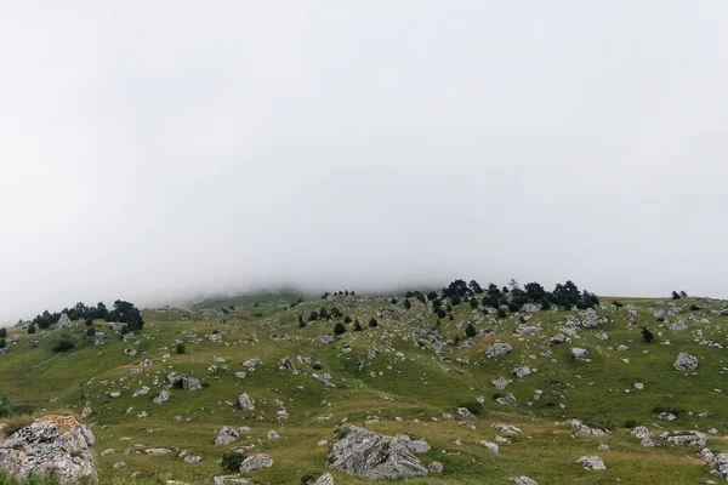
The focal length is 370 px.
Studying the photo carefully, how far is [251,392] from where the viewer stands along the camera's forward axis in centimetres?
7781

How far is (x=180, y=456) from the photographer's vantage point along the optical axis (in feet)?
152

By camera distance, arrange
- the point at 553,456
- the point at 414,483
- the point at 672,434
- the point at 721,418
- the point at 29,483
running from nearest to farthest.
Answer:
the point at 29,483, the point at 414,483, the point at 553,456, the point at 672,434, the point at 721,418

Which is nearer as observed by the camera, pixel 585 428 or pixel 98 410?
pixel 585 428

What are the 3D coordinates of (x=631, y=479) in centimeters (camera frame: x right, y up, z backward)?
(2378, -2108, -3331)

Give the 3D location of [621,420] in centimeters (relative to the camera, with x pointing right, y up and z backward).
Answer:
(4578, -3156, -6656)

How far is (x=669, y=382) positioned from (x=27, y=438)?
343 ft

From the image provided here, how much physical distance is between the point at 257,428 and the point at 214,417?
9.67 m

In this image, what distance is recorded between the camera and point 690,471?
33469mm

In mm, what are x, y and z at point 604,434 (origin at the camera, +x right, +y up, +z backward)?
(33069, -26405, -51469)

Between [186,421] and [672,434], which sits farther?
[186,421]

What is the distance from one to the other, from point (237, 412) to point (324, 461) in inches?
1339

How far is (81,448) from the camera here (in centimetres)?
2497

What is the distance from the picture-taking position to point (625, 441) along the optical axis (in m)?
47.9

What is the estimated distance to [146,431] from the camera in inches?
2313

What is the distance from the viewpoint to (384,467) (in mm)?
36219

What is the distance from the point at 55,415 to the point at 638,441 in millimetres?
62975

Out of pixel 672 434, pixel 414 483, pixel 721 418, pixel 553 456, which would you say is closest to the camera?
pixel 414 483

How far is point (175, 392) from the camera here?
3014 inches

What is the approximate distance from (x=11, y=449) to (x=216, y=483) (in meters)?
15.0

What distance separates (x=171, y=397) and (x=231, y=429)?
87.1 ft

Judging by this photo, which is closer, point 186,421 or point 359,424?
point 359,424

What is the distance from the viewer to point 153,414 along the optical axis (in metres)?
68.6
